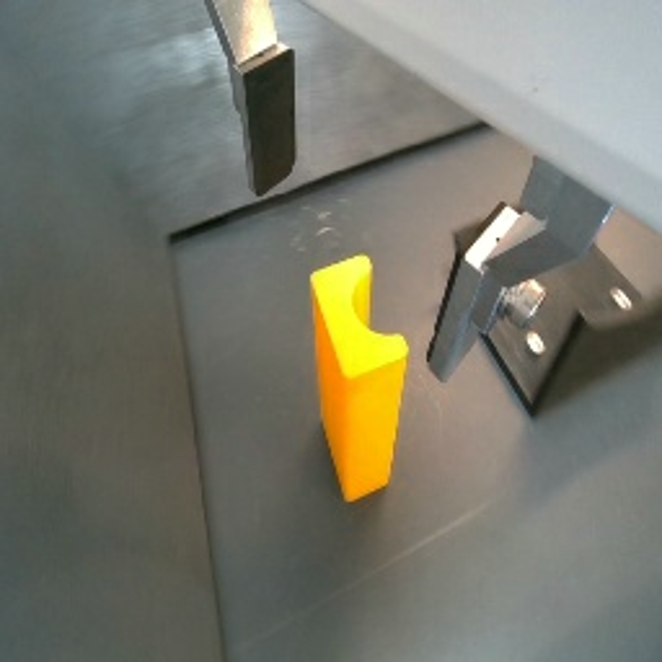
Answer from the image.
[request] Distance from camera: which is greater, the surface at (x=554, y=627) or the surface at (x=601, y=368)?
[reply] surface at (x=601, y=368)
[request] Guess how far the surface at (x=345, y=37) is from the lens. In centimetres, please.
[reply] 37.0
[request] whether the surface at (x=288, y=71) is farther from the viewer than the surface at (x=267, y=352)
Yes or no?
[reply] no
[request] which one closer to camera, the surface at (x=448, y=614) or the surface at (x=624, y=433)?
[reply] surface at (x=448, y=614)
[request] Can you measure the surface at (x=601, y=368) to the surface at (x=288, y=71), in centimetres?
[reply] 23.7
